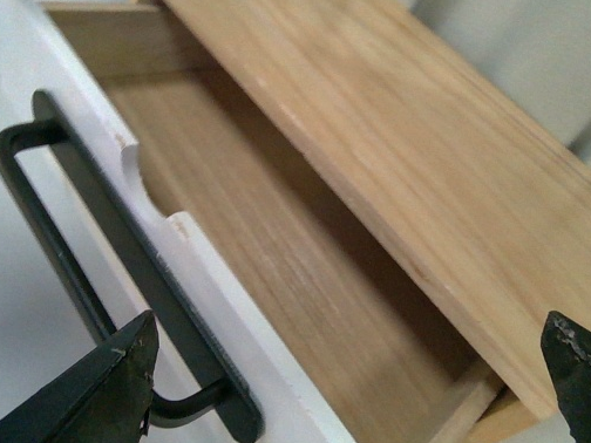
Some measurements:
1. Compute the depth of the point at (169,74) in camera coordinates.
The point at (169,74) sits about 0.363 m away.
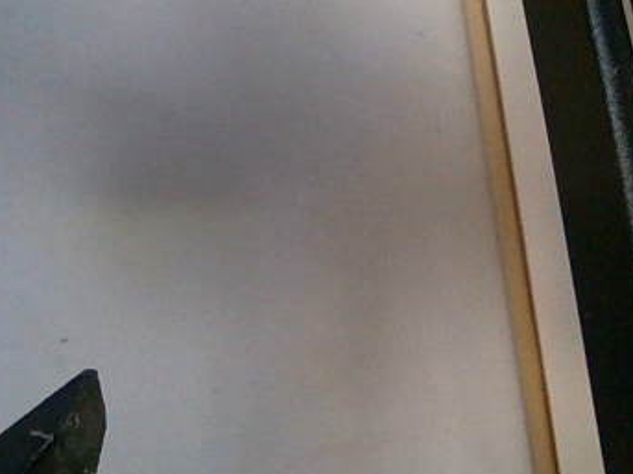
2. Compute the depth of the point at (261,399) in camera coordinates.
The point at (261,399) sits about 0.231 m away.
